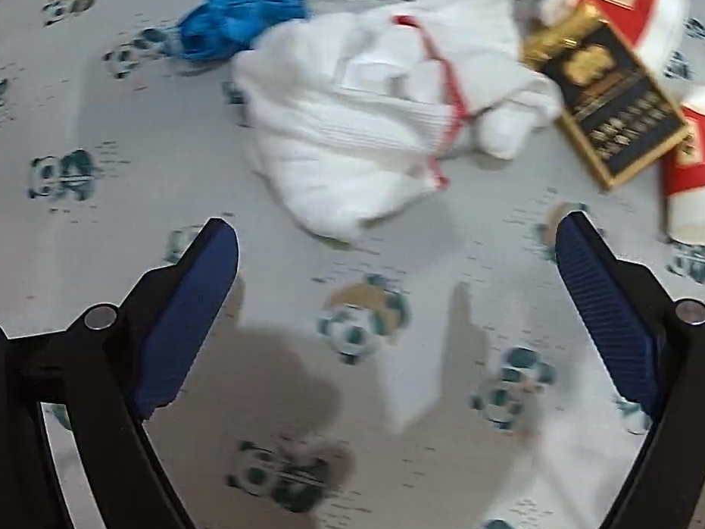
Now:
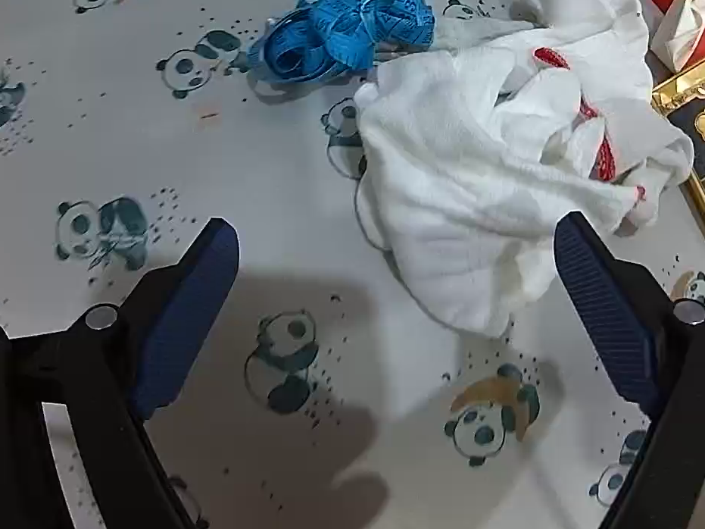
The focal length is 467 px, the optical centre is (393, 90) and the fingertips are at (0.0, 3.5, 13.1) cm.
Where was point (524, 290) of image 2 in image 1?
[376, 203]
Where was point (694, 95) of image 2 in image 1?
[562, 46]
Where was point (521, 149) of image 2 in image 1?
[364, 88]
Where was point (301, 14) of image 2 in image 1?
[203, 7]
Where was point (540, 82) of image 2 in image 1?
[386, 38]
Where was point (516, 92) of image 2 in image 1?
[364, 48]
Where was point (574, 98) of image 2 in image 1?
[417, 48]
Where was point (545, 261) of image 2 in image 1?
[398, 181]
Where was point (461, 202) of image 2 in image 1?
[309, 127]
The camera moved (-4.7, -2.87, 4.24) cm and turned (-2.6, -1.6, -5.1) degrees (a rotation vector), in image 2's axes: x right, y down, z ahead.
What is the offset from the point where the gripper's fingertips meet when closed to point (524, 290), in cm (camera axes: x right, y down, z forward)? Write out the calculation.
Match in image 1: (376, 203)
Lens distortion: too large to triangulate
Depth ≈ 13.7 cm
Right of the camera ≈ 4.2 cm
Down from the camera ≈ 6.5 cm
From the fingertips = (right, down, depth) − fingertips = (4.2, 6.5, 13.7) − (0.0, 3.5, 13.1) = (4.2, 3.0, 0.6) cm
Would the fingertips close on that exact spot? no
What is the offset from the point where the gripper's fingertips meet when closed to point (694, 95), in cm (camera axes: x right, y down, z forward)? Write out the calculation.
Match in image 1: (562, 46)
Lens distortion: too large to triangulate
Depth ≈ 19.4 cm
Right of the camera ≈ 14.7 cm
Down from the camera ≈ 0.3 cm
From the fingertips = (right, down, depth) − fingertips = (14.7, 0.3, 19.4) − (0.0, 3.5, 13.1) = (14.7, -3.2, 6.3) cm
Would the fingertips close on that exact spot? no
